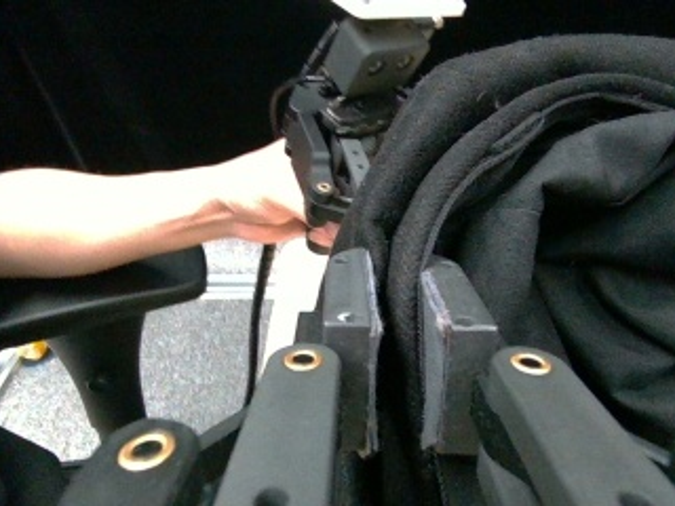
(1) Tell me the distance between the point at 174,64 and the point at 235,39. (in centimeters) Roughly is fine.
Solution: The distance is about 16 centimeters.
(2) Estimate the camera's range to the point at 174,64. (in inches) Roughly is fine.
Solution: 40 inches.
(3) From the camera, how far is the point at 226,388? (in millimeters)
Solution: About 1151 millimeters from the camera.
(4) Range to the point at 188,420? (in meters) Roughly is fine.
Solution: About 1.10 meters from the camera.
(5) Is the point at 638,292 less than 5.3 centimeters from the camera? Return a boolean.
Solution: False
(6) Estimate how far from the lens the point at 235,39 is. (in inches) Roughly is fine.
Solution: The point at 235,39 sits about 38 inches away.
